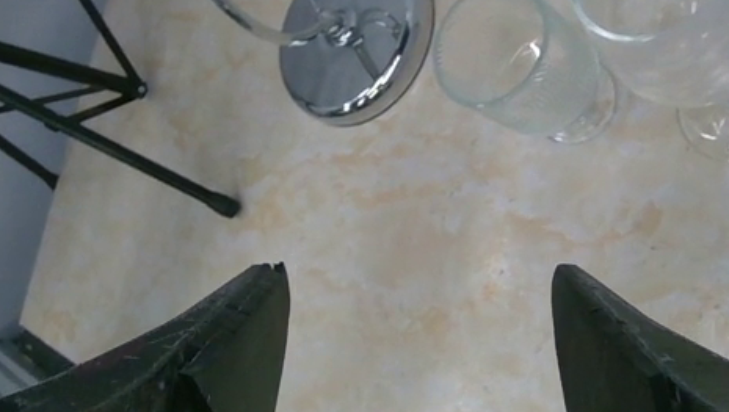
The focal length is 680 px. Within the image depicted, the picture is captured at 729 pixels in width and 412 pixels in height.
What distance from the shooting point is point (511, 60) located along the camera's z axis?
1.086 feet

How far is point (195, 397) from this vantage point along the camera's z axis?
3.67 inches

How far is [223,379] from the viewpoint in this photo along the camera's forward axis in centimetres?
10.5

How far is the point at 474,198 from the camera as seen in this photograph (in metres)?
0.46

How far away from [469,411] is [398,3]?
297mm

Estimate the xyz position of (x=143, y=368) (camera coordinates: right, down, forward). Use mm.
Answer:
(-28, 21, 90)

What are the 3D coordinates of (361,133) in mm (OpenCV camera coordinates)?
(-1, -57, 534)

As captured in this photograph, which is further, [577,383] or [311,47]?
[311,47]

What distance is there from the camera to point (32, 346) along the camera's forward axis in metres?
0.82

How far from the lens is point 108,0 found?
815mm

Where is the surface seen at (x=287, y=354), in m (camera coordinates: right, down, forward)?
(-0.059, 0.117, 0.548)

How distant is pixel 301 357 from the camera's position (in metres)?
0.54

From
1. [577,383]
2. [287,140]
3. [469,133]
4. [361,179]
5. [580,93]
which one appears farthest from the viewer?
[287,140]

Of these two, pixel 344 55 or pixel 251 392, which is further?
pixel 344 55

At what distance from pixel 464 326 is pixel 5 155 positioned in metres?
0.63

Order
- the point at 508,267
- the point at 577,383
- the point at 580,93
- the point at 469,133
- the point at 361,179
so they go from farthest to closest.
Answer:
the point at 361,179 → the point at 469,133 → the point at 508,267 → the point at 580,93 → the point at 577,383

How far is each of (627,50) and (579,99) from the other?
12.9cm

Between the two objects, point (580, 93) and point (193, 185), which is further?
point (193, 185)

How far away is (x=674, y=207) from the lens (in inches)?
14.69

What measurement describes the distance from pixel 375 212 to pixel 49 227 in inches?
18.86

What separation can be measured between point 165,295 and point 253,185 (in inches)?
5.73

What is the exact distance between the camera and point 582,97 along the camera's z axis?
356 mm

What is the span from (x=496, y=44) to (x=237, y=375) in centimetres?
26.2
